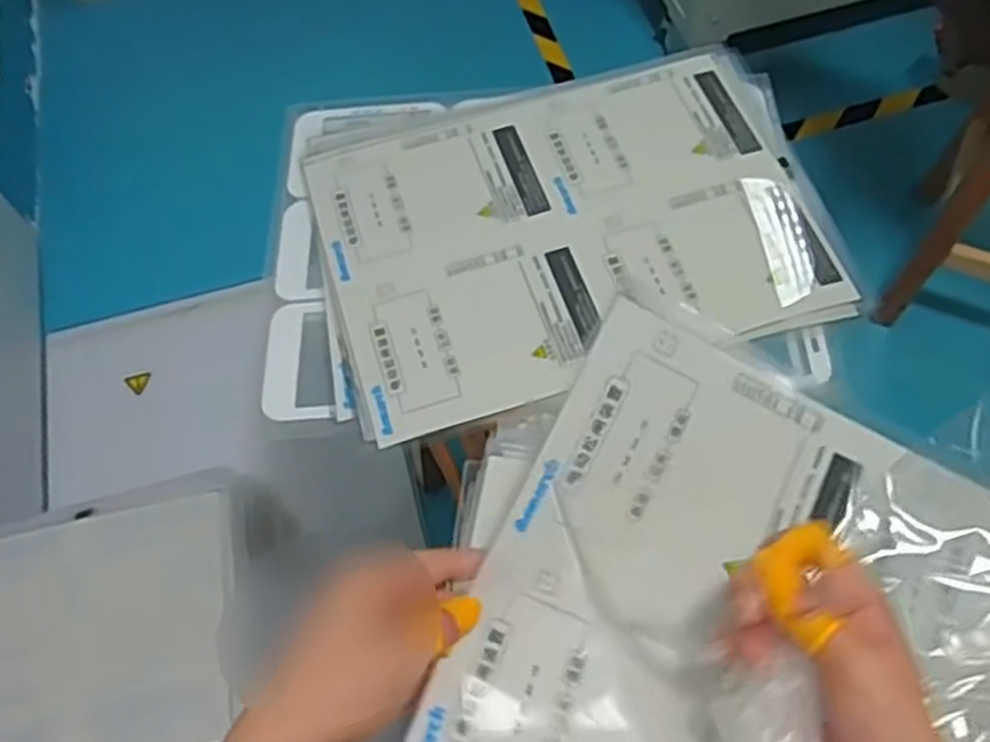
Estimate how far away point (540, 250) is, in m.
0.703
